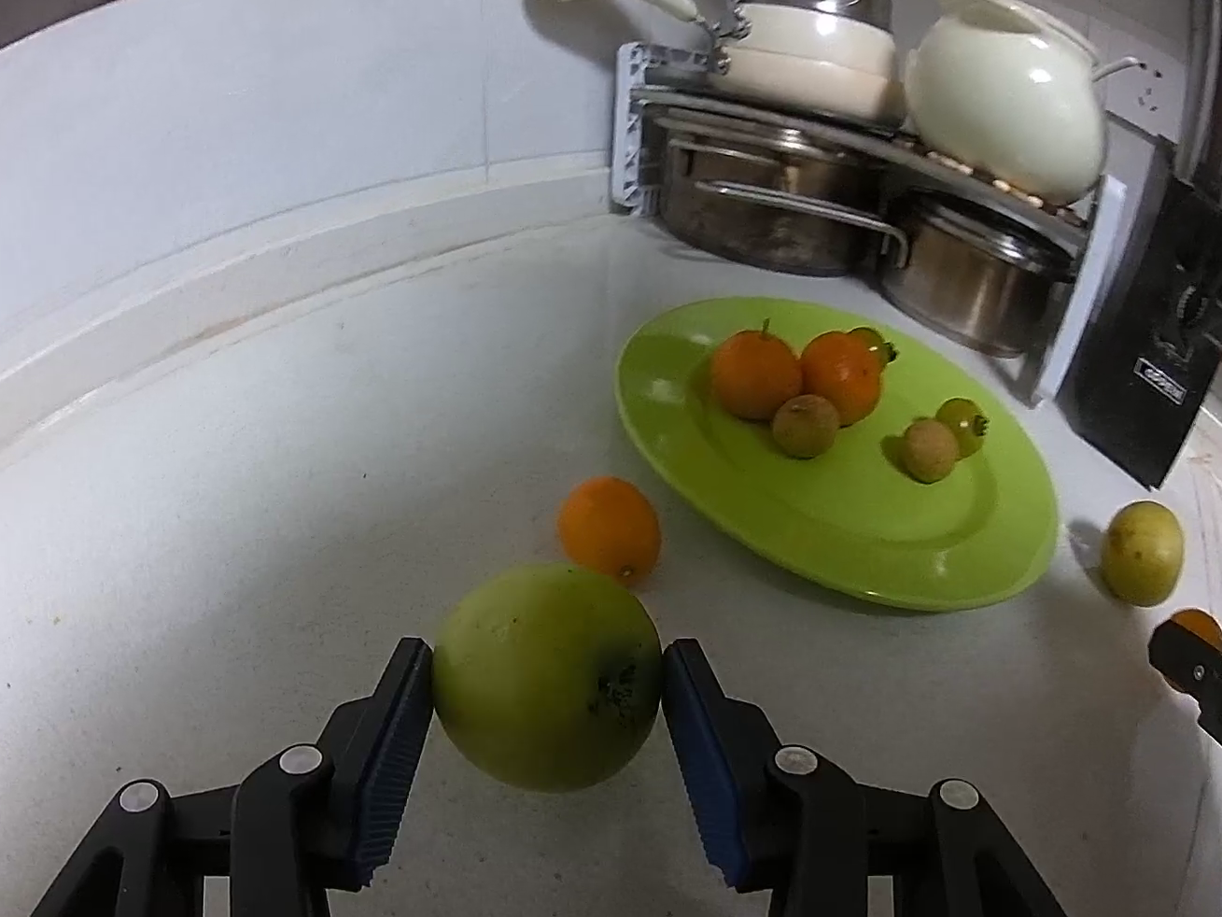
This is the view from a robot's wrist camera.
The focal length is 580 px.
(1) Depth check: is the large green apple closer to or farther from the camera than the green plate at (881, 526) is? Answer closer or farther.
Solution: closer
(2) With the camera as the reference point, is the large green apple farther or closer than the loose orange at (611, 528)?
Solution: closer
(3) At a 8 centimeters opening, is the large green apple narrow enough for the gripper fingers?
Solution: yes
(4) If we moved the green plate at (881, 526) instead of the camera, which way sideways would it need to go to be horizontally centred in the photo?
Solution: left
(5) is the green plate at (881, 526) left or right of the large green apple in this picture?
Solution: right
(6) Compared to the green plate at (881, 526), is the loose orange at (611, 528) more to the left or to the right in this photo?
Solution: left
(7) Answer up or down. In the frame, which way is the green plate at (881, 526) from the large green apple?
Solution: up
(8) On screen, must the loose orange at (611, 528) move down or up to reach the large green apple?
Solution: down
